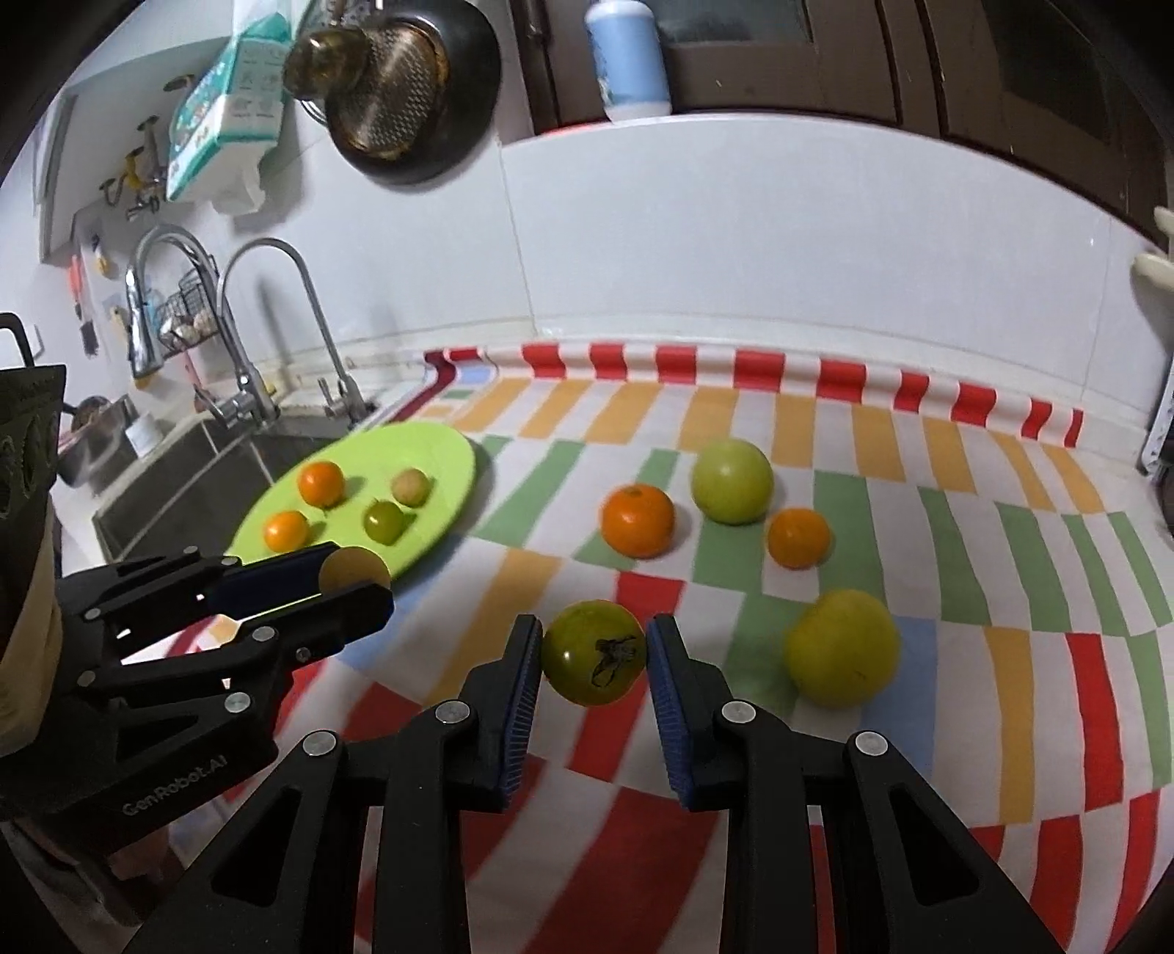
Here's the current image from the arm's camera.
(1) False or true: from the camera, it is false that the dark green fruit at pixel (x=595, y=654) is left of the yellow-green fruit at pixel (x=842, y=648)?
Solution: False
(2) Reading the image line by line, starting at the top like a page of text, which of the dark green fruit at pixel (x=595, y=654) or the green apple comes later?
Solution: The dark green fruit
(3) Working right-to-left across the frame, which of the dark green fruit at pixel (x=595, y=654) and the yellow-green fruit at pixel (x=842, y=648) gets handled last, the yellow-green fruit at pixel (x=842, y=648) or the dark green fruit at pixel (x=595, y=654)?
Solution: The dark green fruit
(4) Viewing this photo on a small screen that starts at the top and scrolls down, which of the dark green fruit at pixel (x=595, y=654) or the green apple comes into view first?
Solution: The green apple
(5) Someone says the green apple is farther from the camera than the yellow-green fruit at pixel (x=842, y=648). Are they right?
Solution: Yes
